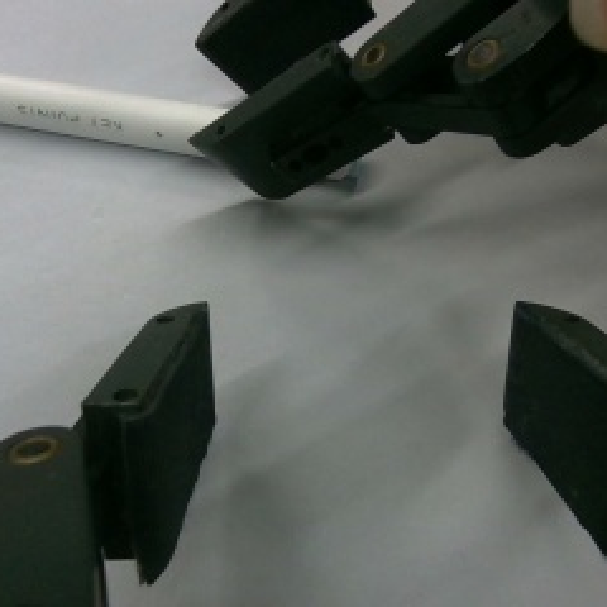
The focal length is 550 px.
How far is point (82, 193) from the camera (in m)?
0.14
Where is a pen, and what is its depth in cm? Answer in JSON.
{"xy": [21, 104], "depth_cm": 14.2}
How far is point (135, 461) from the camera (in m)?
0.07
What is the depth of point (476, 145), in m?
0.15
